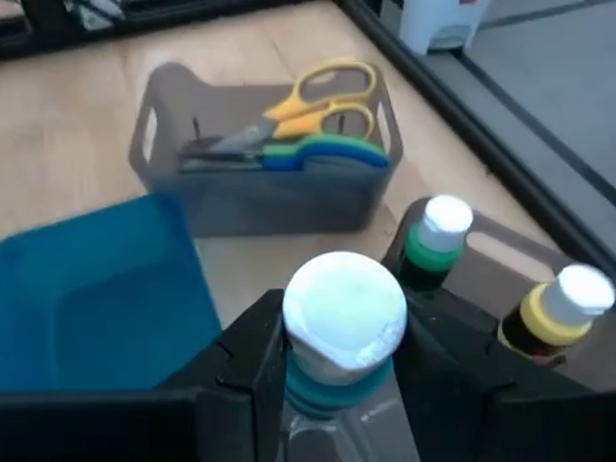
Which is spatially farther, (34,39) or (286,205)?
(34,39)

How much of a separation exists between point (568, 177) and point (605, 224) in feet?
0.747

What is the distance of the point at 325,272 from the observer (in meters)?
0.092

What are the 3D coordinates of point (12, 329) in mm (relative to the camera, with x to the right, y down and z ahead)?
(-184, 61, 251)

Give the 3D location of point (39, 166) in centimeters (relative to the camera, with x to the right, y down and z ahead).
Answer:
(-25.9, -6.2, 39.2)

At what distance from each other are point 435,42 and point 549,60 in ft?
1.934

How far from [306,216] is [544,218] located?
0.206 meters

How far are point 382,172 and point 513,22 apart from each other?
250.2cm

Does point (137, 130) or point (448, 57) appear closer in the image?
point (137, 130)

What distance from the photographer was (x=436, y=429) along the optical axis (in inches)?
2.92

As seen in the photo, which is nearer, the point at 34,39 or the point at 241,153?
the point at 241,153

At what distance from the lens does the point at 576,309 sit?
213 millimetres

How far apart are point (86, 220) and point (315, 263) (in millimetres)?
250

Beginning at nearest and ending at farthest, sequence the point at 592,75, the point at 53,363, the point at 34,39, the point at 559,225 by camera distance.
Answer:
1. the point at 53,363
2. the point at 559,225
3. the point at 34,39
4. the point at 592,75

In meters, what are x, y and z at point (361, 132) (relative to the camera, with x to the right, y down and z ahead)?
(0.047, -0.088, 0.374)

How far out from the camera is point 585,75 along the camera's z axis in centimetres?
202.3

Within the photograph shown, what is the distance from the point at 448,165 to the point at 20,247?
0.366 meters

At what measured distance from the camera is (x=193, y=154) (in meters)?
0.362

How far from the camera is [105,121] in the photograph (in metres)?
0.432

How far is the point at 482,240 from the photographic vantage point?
28.9 cm

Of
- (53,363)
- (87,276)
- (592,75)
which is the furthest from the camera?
(592,75)

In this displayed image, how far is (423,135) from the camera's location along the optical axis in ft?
1.424

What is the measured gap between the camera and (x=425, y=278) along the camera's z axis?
0.884ft
